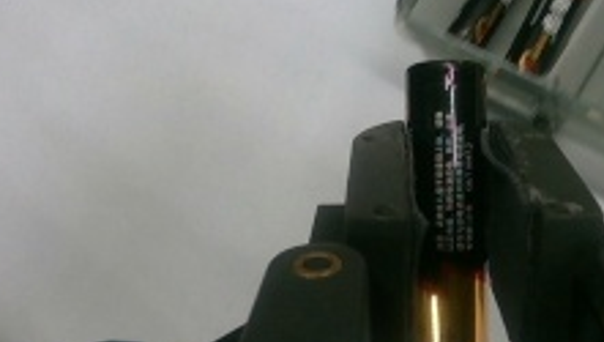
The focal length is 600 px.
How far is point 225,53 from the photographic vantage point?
0.792 ft

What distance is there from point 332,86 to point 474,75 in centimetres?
12.7

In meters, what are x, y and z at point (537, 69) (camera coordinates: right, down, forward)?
(0.074, -0.032, 0.178)

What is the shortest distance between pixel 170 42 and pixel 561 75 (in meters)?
0.161

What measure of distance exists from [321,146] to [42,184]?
4.84 inches

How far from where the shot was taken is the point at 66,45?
0.277 metres

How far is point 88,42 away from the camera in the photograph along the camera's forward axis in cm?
27.3

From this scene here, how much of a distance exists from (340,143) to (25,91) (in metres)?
0.150

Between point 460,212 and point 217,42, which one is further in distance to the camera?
point 217,42

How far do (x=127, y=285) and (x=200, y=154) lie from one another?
0.183 feet

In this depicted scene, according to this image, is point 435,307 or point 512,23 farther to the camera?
point 512,23

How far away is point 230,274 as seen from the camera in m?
0.217

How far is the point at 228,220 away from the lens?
0.731 ft

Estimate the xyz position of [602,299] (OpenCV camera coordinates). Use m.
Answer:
(0.036, 0.015, 0.065)

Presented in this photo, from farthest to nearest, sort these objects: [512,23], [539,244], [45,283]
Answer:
1. [45,283]
2. [512,23]
3. [539,244]

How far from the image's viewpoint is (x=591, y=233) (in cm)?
7.2

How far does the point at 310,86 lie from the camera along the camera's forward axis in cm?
22.2

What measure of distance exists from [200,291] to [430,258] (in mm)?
144

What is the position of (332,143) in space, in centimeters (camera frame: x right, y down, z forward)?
(1.1, -1.0, 21.3)

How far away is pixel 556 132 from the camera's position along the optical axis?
16.4 cm

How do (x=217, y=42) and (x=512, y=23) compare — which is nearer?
(x=512, y=23)

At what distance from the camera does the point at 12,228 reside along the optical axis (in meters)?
0.264

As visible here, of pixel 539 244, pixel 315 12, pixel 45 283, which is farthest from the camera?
pixel 45 283
